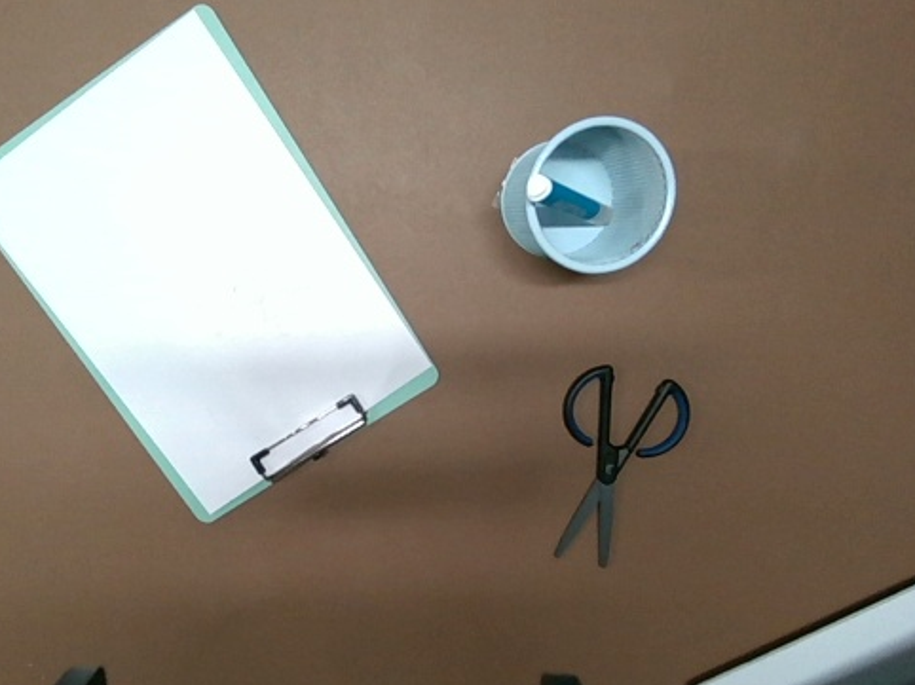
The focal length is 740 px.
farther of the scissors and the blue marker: the scissors
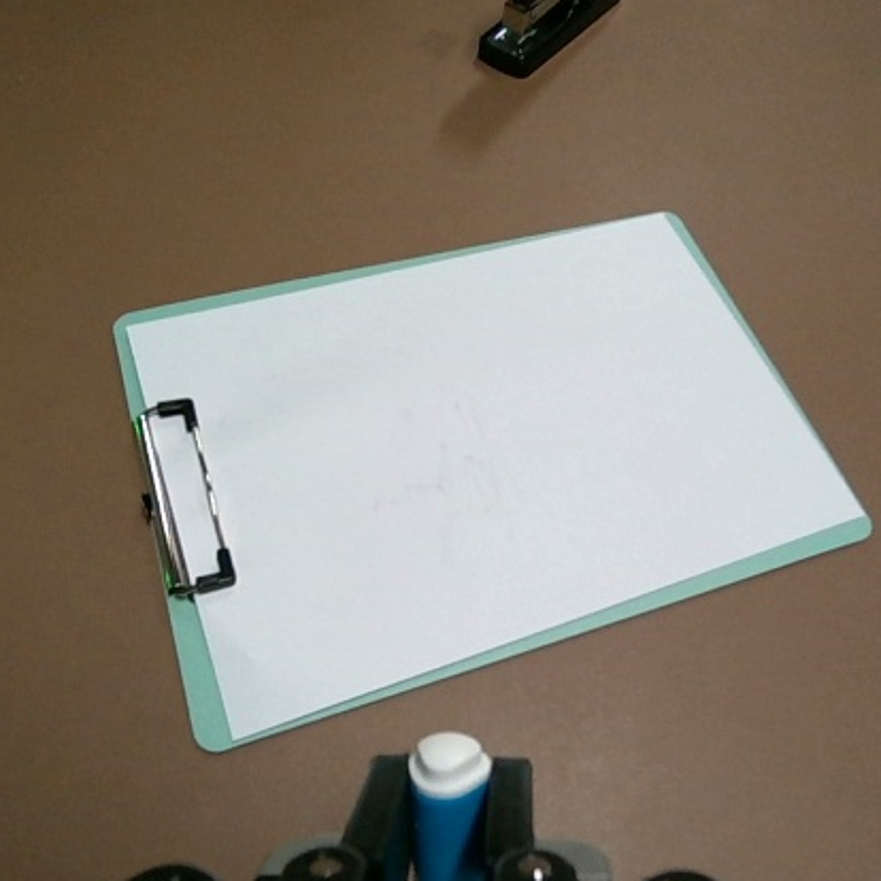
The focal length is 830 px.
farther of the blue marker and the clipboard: the clipboard
